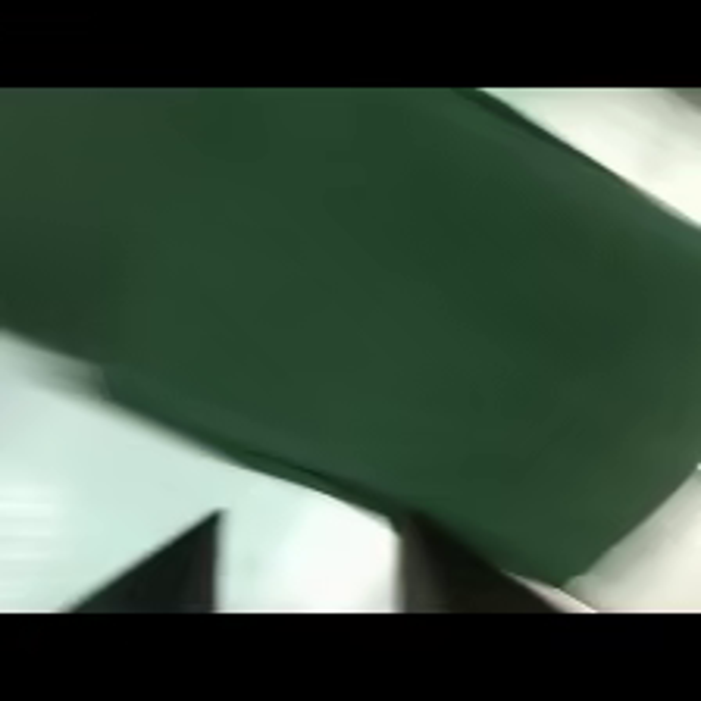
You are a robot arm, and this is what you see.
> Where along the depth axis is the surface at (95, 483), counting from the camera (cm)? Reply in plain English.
38.9 cm, roughly.
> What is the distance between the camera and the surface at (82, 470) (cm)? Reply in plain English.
38.8 cm from the camera.
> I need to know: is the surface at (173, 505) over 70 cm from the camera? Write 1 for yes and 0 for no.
0
